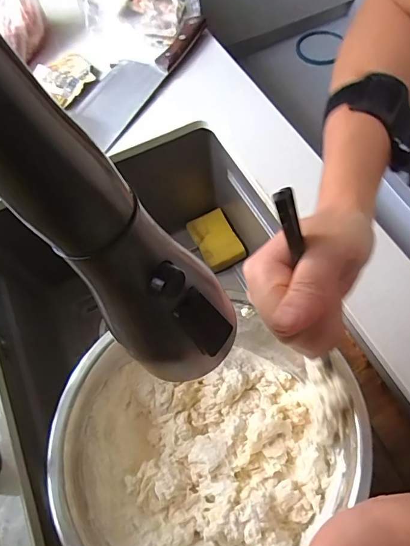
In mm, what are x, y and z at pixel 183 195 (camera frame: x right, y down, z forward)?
(-32, -128, 690)

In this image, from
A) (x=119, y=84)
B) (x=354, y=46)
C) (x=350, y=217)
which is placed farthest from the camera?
(x=119, y=84)

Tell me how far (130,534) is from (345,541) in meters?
0.18

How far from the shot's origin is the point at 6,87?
87 mm

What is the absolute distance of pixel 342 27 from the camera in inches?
72.58

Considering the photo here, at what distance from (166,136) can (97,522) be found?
45.7cm

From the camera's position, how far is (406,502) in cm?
25.6

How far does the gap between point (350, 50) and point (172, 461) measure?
37.8cm

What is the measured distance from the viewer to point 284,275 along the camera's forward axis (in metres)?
0.21

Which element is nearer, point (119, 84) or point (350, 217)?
point (350, 217)

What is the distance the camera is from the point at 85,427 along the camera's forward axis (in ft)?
1.18

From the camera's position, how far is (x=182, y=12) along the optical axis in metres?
0.68

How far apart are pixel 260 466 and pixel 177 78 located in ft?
1.76

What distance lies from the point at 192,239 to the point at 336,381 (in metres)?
0.46

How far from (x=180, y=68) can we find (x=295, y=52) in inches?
61.98

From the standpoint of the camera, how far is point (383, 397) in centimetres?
40.2

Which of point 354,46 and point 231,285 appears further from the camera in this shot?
point 231,285

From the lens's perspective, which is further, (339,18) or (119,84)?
(339,18)

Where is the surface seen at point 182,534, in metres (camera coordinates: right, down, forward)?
(-0.017, 0.213, 0.322)

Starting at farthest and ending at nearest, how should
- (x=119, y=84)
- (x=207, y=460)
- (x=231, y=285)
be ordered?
(x=231, y=285) > (x=119, y=84) > (x=207, y=460)

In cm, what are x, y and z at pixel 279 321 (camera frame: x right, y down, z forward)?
(3.7, 2.4, 19.2)

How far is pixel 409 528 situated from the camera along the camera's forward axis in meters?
0.24

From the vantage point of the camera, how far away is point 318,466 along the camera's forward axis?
337 millimetres
